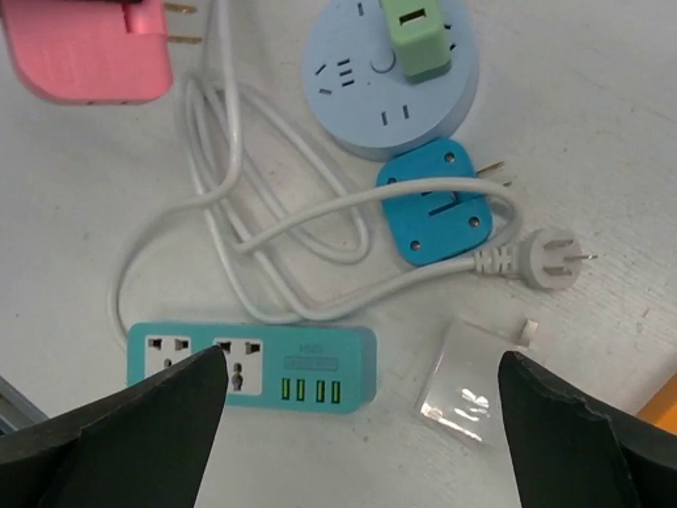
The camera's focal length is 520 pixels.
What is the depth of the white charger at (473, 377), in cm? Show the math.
Actual size ≈ 6.0 cm
Opposite edges: (458, 435), (486, 329)
Size in pixels = √((486 − 458)² + (435 − 329)²) = 110 px
Depth = focal length × actual size ÷ size in pixels = 520 × 6.0 ÷ 110 = 28.4 cm
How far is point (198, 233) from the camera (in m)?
0.352
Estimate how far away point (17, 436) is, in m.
0.085
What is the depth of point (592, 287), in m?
0.288
